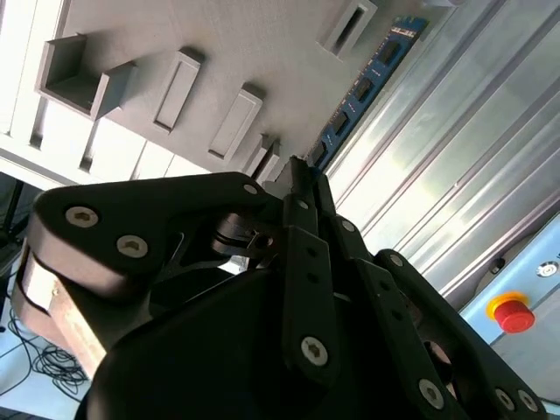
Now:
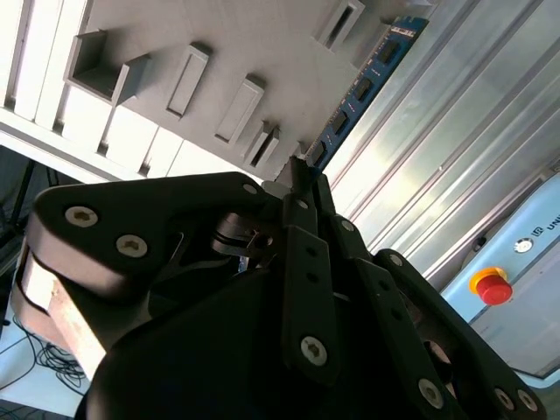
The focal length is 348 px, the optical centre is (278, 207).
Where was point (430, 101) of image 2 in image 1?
[446, 113]
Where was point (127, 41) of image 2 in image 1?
[109, 47]
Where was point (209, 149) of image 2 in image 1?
[202, 165]
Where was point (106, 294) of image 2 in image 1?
on the gripper
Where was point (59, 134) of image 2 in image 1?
[38, 148]
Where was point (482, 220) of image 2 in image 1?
[501, 239]
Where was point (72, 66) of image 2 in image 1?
[44, 75]
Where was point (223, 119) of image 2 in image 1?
[217, 133]
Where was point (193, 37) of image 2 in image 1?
[183, 42]
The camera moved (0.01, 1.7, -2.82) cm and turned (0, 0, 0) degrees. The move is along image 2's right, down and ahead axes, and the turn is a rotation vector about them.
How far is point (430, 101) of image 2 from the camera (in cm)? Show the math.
In image 1: (446, 113)
Lens distortion: small
Without the rotation = (446, 113) rotated by (0, 0, 0) degrees = (446, 113)
Parallax in x = 446 - 430 = 16 px
Pixels from centre = 446 - 278 = 168 px
Depth = (focal length · move right - pixels from centre · move ahead) / parallax = (348 · 0.01 - 168 · (-2.82)) / 16 = (3.48 - (-473.76)) / 16 = 477.24 / 16 = 29.8 cm
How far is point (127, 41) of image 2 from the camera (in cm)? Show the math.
In image 1: (109, 47)
Lens distortion: small
Without the rotation = (109, 47) rotated by (0, 0, 0) degrees = (109, 47)
Parallax in x = 109 - 127 = -18 px
Pixels from centre = 109 - 278 = -169 px
Depth = (focal length · move right - pixels from centre · move ahead) / parallax = (348 · 0.01 - (-169) · (-2.82)) / (-18) = (3.48 - 476.58) / (-18) = -473.1 / (-18) = 26.3 cm
